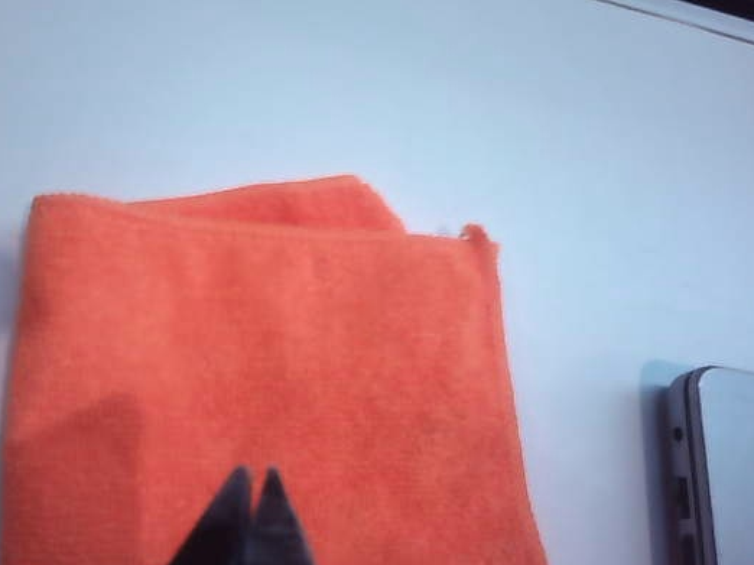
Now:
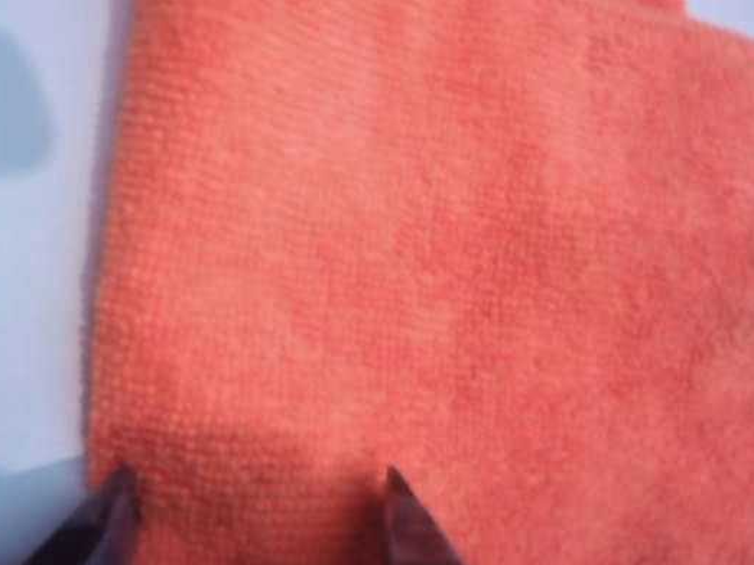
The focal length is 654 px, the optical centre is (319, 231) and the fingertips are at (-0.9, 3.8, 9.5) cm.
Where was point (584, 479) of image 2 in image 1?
[328, 548]
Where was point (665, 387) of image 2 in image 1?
[389, 479]
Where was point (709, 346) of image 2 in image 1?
[417, 446]
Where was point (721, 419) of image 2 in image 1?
[433, 497]
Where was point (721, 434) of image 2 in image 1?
[434, 508]
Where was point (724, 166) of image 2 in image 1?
[411, 325]
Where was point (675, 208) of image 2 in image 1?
[378, 357]
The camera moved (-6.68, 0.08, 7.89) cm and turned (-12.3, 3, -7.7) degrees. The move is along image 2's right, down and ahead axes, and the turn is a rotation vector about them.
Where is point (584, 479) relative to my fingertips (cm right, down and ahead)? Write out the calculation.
Match in image 1: (328, 548)
Lens distortion: small
Without the rotation = (328, 548) rotated by (12.3, -3, 7.7) degrees = (264, 386)
Parallax in x = 264 − 584 = -320 px
Pixels from centre = 264 − 319 = -55 px
Depth = (focal length × move right − pixels from centre × move ahead) ÷ parallax = (654 × (-6.68) − (-55) × 7.89) ÷ (-320) = (-4368.72 − (-433.95)) ÷ (-320) = -3934.77 ÷ (-320) = 12.3 cm
Right of the camera = (x − centre x) × depth ÷ focal length = (584 − 319) × 12.3 ÷ 654 = 5.0 cm
Down from the camera = (y − centre y) × depth ÷ focal length = (479 − 231) × 12.3 ÷ 654 = 4.7 cm
From the fingertips = (right, down, depth) − fingertips = (5.0, 4.7, 12.3) − (-0.9, 3.8, 9.5) = (5.9, 0.9, 2.8) cm
If I closed now, would that point be between the fingertips? no
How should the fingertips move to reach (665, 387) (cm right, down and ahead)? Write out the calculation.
Match in image 1: (389, 479)
Lens distortion: small
Without the rotation = (389, 479) rotated by (12.3, -3, 7.7) degrees = (329, 333)
Parallax in x = 329 − 665 = -336 px
Pixels from centre = 329 − 319 = 10 px
Depth = (focal length × move right − pixels from centre × move ahead) ÷ parallax = (654 × (-6.68) − 10 × 7.89) ÷ (-336) = (-4368.72 − 78.9) ÷ (-336) = -4447.62 ÷ (-336) = 13.2 cm
Right of the camera = (x − centre x) × depth ÷ focal length = (665 − 319) × 13.2 ÷ 654 = 7.0 cm
Down from the camera = (y − centre y) × depth ÷ focal length = (387 − 231) × 13.2 ÷ 654 = 3.1 cm
From the fingertips = (right, down, depth) − fingertips = (7.0, 3.1, 13.2) − (-0.9, 3.8, 9.5) = (7.9, -0.7, 3.7) cm
If I closed now, would that point be between the fingertips? no
